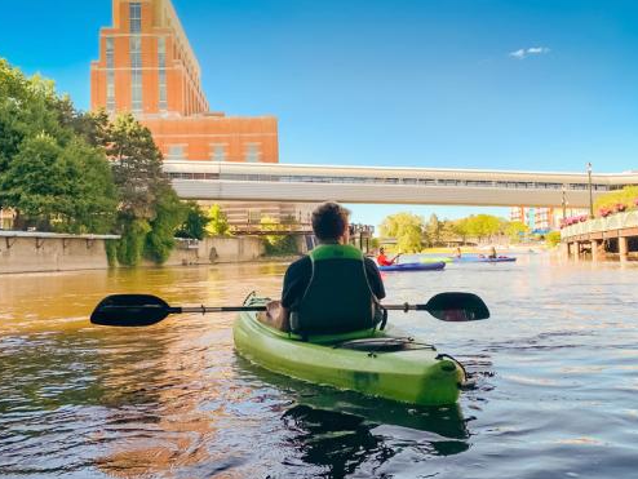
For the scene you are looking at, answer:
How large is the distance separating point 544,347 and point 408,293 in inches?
389

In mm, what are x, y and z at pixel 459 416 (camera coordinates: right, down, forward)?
(1008, 1270, 4827)

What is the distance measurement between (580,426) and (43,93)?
151ft

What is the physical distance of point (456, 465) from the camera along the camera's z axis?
384 cm

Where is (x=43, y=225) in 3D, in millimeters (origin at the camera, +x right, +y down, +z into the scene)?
(-17483, -913, 42633)

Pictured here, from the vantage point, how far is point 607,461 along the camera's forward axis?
12.5ft

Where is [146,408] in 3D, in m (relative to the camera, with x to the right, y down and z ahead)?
(-1.39, 1.37, 5.47)

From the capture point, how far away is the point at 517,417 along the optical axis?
4785mm

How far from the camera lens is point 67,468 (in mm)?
4019

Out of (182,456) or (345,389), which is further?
(345,389)

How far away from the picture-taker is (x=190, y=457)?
415cm

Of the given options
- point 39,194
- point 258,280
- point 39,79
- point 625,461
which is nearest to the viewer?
point 625,461

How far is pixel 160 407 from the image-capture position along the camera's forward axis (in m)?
5.51

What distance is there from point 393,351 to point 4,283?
82.6 ft

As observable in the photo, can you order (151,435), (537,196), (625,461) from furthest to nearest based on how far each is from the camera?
1. (537,196)
2. (151,435)
3. (625,461)

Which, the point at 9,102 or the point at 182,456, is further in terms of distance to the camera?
the point at 9,102

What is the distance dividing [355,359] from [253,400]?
1.02 meters

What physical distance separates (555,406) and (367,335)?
164 cm

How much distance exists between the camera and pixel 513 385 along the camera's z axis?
5.86m

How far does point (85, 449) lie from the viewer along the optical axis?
172 inches

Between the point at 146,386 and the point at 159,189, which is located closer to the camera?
the point at 146,386

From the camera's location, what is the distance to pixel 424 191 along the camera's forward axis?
75.7m

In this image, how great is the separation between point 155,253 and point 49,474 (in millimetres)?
51462
